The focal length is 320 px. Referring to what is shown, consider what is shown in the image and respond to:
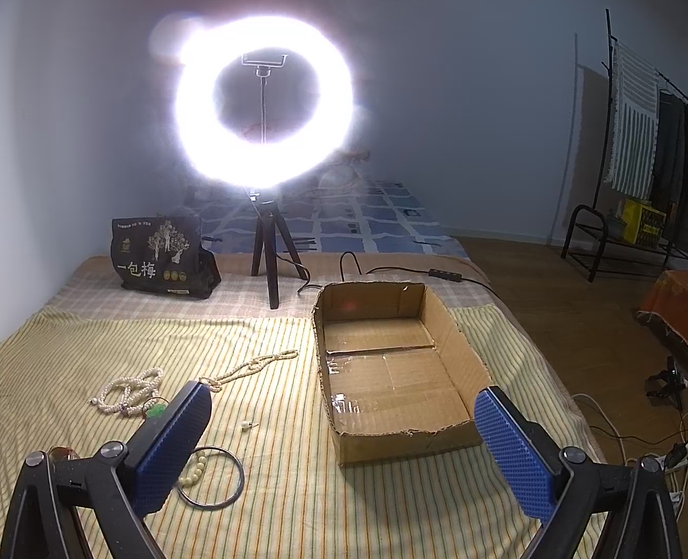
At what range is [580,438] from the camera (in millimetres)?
276

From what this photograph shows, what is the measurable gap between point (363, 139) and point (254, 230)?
2.027 ft

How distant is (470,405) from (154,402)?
379mm

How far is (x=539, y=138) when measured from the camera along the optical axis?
1.597 metres

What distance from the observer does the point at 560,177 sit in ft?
5.599

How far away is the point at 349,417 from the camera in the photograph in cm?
32.6

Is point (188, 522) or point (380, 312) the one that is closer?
point (188, 522)

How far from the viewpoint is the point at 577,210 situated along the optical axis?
1.515 metres

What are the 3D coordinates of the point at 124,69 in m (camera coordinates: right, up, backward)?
(-0.666, 0.652, -0.636)

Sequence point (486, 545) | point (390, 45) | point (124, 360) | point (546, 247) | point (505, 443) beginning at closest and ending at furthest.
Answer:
point (505, 443), point (486, 545), point (124, 360), point (390, 45), point (546, 247)

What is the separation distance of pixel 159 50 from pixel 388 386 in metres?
1.286

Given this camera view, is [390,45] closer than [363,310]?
No

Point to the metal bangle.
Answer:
(214, 477)

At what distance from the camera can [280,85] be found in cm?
41.5

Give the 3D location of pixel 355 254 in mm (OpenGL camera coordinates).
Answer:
(28, 59, -736)

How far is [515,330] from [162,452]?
0.522 metres

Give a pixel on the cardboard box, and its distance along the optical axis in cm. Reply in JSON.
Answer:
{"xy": [457, 345], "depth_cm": 37.8}

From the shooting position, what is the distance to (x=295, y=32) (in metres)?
0.362

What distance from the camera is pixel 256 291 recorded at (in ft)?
1.882
